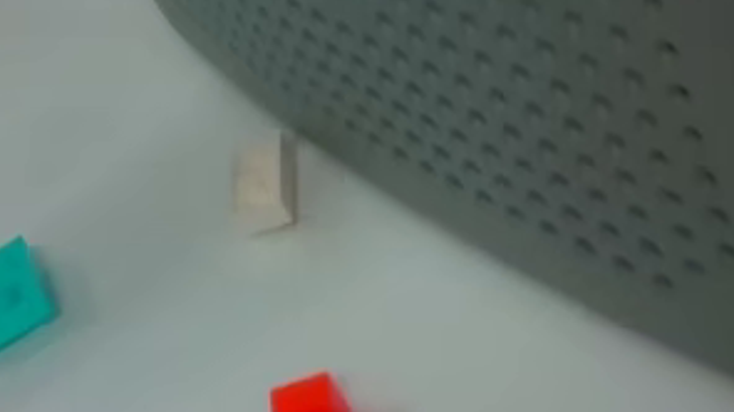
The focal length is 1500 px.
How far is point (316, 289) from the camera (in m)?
0.412
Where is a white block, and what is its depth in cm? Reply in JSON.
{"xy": [269, 170], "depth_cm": 43.7}
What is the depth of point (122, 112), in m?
0.504
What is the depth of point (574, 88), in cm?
28.2
